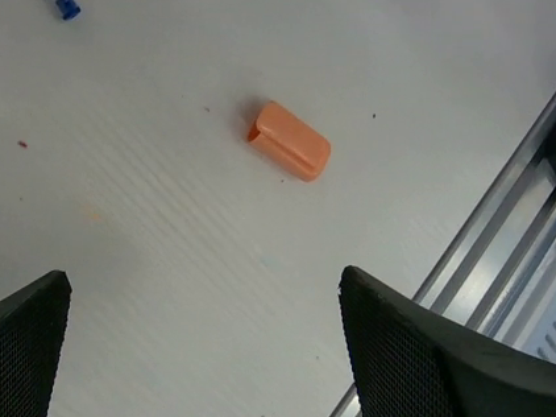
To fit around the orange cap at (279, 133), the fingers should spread 22 millimeters.
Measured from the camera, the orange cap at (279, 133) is 237 millimeters away.
